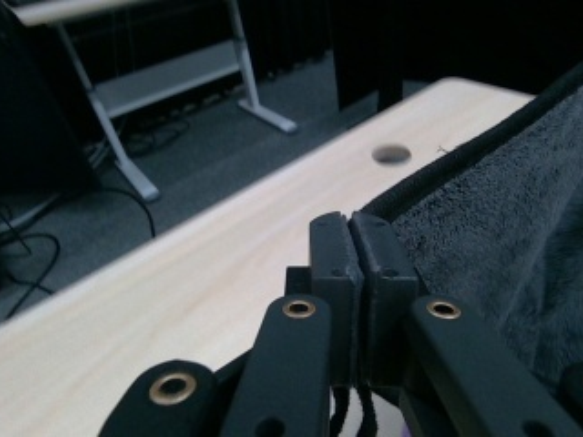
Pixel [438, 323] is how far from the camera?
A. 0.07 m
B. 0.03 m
A. 0.07 m
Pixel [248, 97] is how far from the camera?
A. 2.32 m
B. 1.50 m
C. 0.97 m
A. 2.32 m
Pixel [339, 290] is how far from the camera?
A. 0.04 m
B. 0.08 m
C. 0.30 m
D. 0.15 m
B. 0.08 m
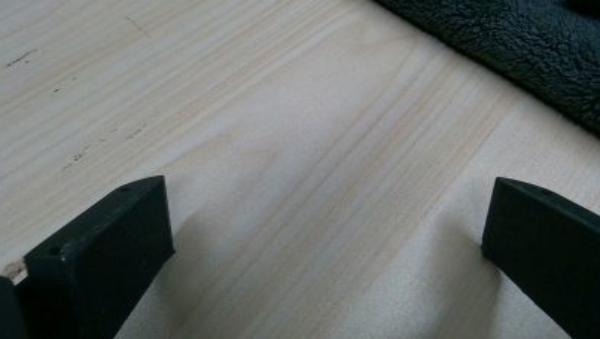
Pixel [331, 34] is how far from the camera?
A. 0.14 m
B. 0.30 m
A. 0.14 m
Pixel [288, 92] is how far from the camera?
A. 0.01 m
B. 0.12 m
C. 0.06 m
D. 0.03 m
B. 0.12 m
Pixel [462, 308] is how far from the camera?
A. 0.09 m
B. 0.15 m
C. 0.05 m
A. 0.09 m
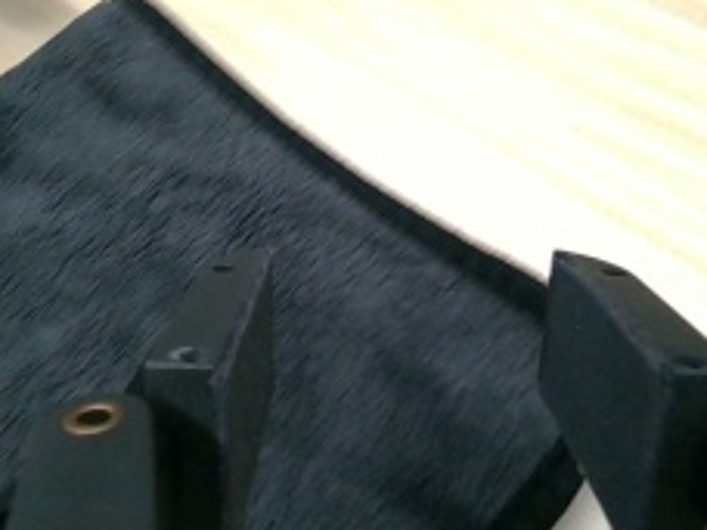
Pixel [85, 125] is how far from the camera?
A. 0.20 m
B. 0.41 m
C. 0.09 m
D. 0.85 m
A. 0.20 m
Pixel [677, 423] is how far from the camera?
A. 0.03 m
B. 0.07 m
B. 0.07 m
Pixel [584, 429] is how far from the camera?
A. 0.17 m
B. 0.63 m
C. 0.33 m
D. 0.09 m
D. 0.09 m
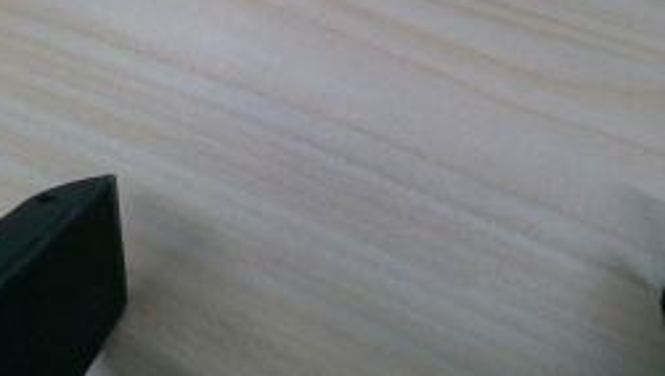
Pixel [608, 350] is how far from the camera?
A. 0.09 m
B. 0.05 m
A. 0.09 m
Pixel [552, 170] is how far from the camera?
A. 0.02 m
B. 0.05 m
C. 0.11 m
C. 0.11 m
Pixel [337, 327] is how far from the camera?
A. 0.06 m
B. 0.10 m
B. 0.10 m
